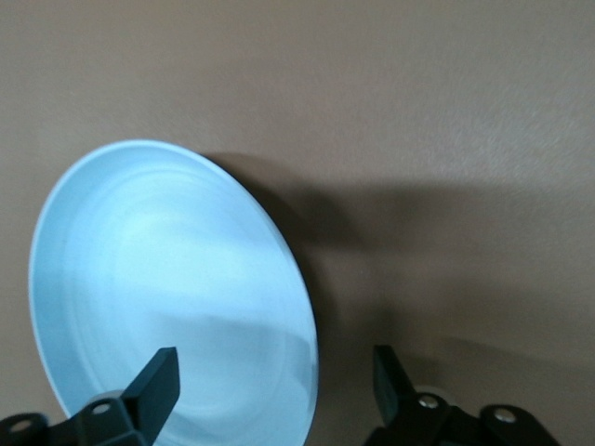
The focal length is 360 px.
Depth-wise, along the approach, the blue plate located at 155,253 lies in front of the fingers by 2.4 inches.
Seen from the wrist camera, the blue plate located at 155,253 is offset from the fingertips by 3.0 inches left.
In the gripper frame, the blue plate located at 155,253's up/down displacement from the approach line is 1.4 inches up.
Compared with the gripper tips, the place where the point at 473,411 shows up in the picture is lower.
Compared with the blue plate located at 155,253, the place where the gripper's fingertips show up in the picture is lower.
